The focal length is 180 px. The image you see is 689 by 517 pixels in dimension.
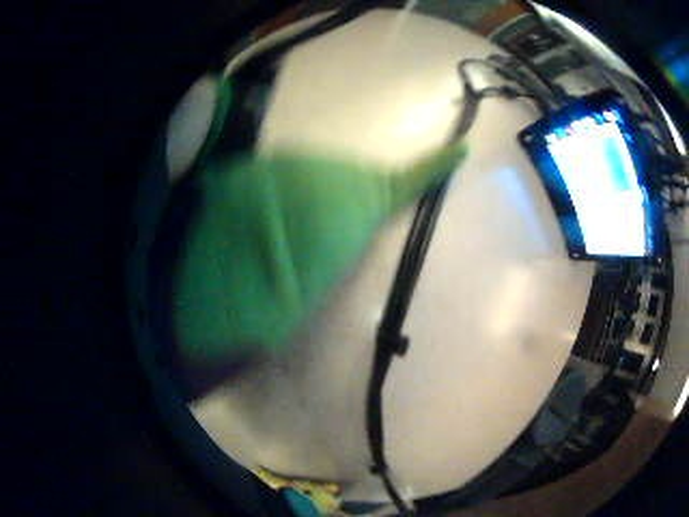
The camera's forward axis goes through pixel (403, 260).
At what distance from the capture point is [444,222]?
86 millimetres
